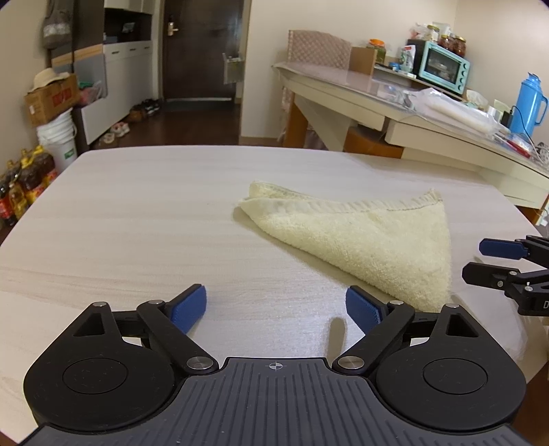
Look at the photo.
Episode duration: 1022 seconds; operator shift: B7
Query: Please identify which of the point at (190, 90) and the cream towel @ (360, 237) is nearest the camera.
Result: The cream towel @ (360, 237), I think.
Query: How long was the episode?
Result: 1022 seconds
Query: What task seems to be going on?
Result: The robot seems to be handling or folding a cloth on a table.
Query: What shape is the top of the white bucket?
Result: The top of the bucket is round.
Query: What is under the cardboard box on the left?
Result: The cardboard box is on top of a white bucket.
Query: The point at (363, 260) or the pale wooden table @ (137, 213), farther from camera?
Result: It would be the pale wooden table @ (137, 213).
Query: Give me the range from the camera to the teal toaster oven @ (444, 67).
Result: 124.8cm, roughly.
